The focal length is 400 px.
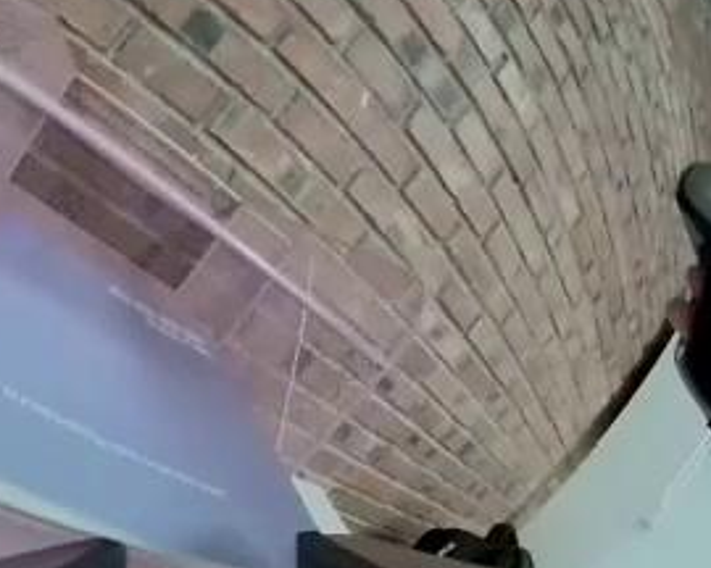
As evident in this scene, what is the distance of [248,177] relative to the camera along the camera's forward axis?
0.440m

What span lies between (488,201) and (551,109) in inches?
8.21

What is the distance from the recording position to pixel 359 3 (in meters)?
0.448

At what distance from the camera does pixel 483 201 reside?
2.130 feet

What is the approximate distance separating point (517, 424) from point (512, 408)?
3.16 inches

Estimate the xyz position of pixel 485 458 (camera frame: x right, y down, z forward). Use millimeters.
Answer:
(338, 413, 957)

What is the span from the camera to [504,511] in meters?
1.180

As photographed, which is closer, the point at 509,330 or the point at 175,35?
the point at 175,35

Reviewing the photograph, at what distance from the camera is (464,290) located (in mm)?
691

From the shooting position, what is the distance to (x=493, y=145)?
62.7 centimetres

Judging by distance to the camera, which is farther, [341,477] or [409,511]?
[409,511]

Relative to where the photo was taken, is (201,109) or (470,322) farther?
(470,322)

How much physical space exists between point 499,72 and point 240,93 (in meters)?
0.395

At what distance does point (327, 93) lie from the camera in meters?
0.461

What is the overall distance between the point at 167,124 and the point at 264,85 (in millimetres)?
117

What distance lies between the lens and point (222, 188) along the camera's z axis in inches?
16.77

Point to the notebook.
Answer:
[38,382]

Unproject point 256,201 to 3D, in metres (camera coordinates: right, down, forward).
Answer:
(-0.110, -0.099, 0.454)
